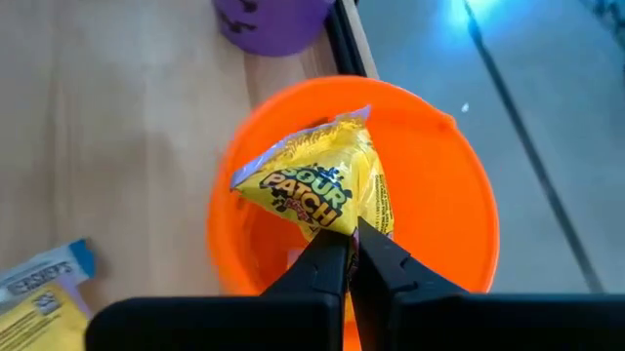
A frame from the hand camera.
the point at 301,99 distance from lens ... 7.0 inches
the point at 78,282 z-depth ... 7.7 inches
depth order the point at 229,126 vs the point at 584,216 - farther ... the point at 584,216
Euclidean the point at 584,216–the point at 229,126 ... 70.8 inches
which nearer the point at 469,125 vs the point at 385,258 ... the point at 385,258
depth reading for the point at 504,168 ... 57.9 inches
